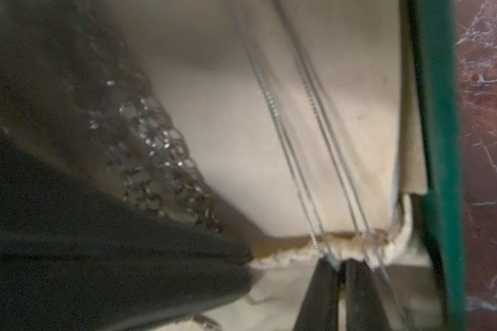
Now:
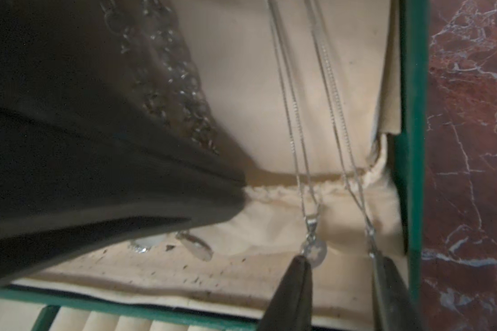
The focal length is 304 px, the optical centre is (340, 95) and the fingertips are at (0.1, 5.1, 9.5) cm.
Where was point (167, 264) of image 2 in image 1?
out of view
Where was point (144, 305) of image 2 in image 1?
out of view
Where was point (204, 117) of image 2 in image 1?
[196, 186]
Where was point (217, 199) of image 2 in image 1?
[219, 287]
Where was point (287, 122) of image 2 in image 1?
[292, 185]
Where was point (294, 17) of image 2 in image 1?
[283, 68]
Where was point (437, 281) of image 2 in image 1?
out of view
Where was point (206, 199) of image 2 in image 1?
[205, 292]
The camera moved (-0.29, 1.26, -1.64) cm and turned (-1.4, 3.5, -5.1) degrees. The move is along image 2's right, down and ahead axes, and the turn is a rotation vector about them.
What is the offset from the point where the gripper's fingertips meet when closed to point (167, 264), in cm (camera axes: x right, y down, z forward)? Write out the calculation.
Match in image 1: out of view, so can't triangulate
Estimated depth: about 13.3 cm
Right of the camera: about -7.6 cm
Down from the camera: about 6.9 cm
Offset = (right, down, depth) - fingertips = (-7.6, 6.9, 13.3) - (0.1, 5.1, 9.5) = (-7.7, 1.8, 3.8) cm
Would closing now pinch that exact spot? no
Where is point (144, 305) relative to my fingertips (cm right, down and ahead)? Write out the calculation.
Match in image 1: out of view, so can't triangulate
Estimated depth: about 12.4 cm
Right of the camera: about -8.0 cm
Down from the camera: about 8.0 cm
Offset = (right, down, depth) - fingertips = (-8.0, 8.0, 12.4) - (0.1, 5.1, 9.5) = (-8.1, 2.9, 2.9) cm
Would closing now pinch that exact spot? no
